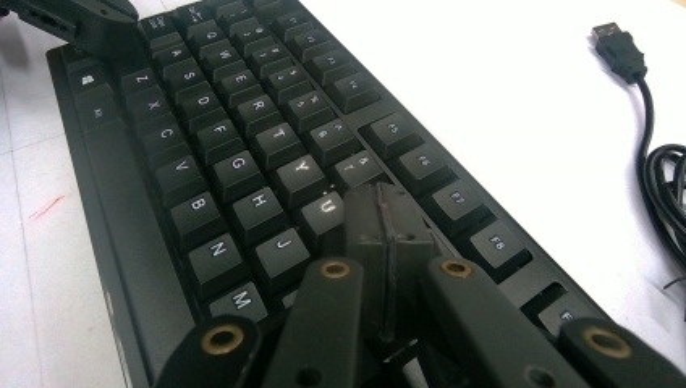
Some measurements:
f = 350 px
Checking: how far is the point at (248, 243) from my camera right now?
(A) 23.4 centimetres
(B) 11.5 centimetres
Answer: (B) 11.5 centimetres
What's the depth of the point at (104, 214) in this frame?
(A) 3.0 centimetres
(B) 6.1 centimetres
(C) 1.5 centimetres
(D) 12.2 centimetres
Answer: (D) 12.2 centimetres
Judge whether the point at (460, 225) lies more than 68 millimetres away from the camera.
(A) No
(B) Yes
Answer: (B) Yes
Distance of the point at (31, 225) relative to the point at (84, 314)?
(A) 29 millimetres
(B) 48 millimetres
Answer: (B) 48 millimetres
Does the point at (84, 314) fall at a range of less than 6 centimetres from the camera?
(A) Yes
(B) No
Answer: (B) No
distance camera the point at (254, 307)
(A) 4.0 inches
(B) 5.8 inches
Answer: (A) 4.0 inches
